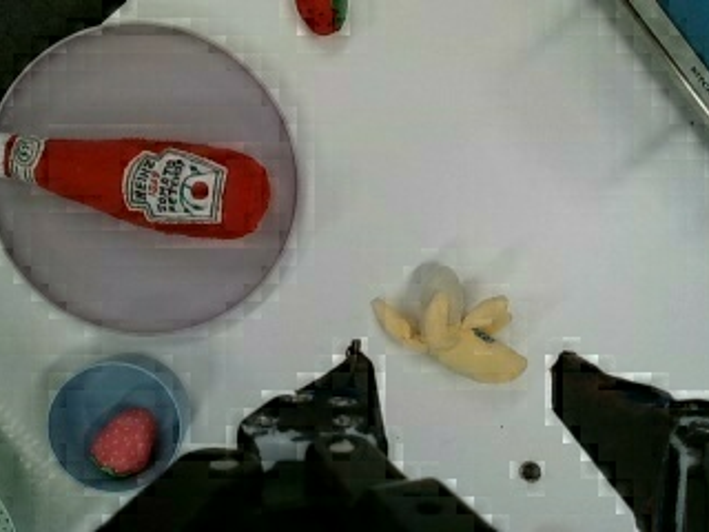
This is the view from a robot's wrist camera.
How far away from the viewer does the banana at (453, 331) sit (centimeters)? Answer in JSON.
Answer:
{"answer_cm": 57.5}
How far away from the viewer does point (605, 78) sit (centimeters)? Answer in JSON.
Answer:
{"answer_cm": 59.4}
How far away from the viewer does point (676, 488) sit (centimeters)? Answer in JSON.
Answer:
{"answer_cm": 12.6}
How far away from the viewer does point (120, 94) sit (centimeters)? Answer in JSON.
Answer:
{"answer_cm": 56.3}
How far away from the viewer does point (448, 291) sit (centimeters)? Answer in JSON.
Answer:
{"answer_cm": 58.8}
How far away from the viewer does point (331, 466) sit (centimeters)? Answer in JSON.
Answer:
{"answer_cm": 10.3}
